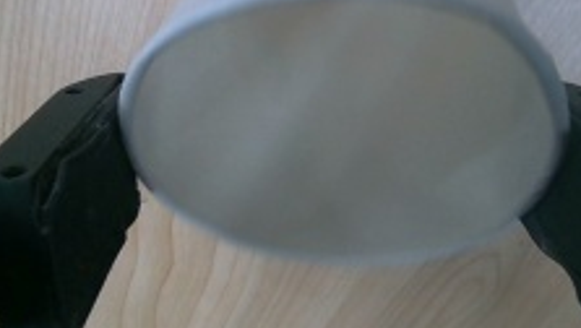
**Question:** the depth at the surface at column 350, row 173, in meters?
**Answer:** roughly 0.092 meters

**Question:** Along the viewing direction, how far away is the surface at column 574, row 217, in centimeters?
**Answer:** roughly 8.9 centimeters

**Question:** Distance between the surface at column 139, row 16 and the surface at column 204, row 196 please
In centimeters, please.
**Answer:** roughly 9.3 centimeters

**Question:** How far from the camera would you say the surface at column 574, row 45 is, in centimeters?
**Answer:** roughly 16.3 centimeters

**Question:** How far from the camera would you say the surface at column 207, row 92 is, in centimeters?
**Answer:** roughly 8.5 centimeters

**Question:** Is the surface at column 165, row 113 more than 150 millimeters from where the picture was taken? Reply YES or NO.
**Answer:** NO

